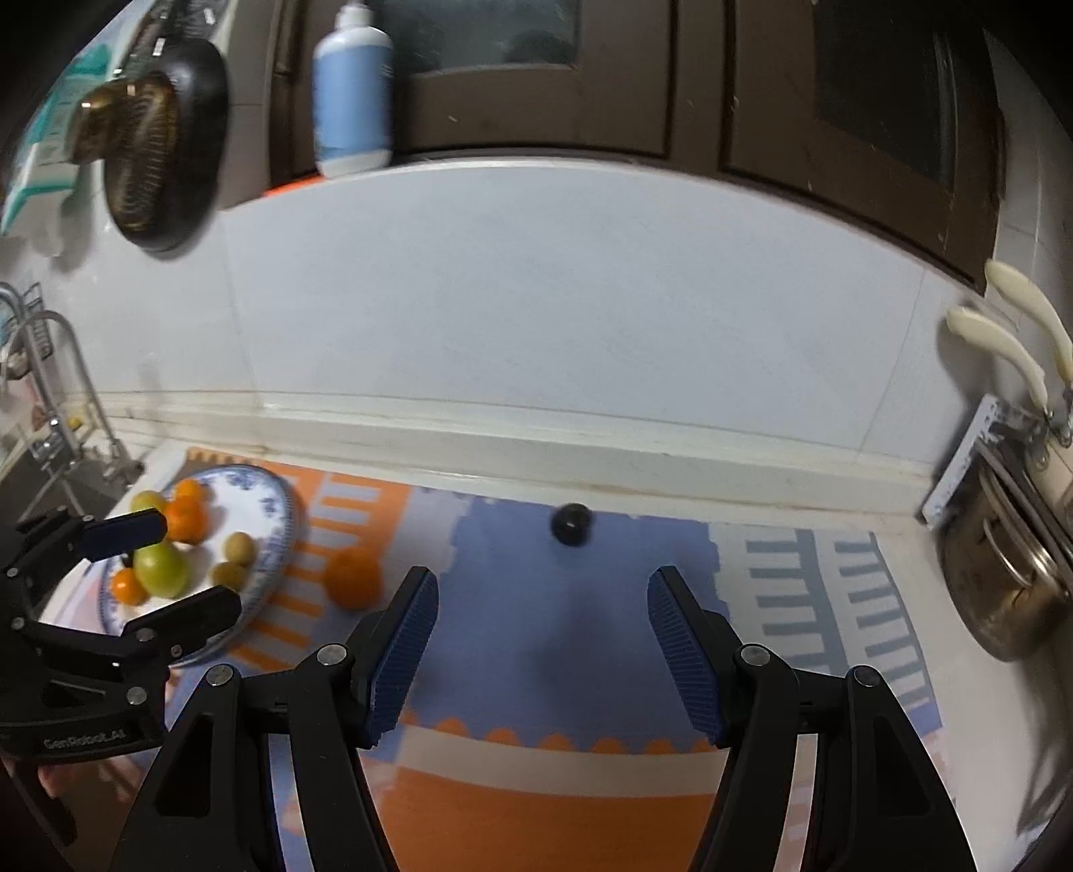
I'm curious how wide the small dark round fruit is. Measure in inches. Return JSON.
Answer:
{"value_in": 1.1}
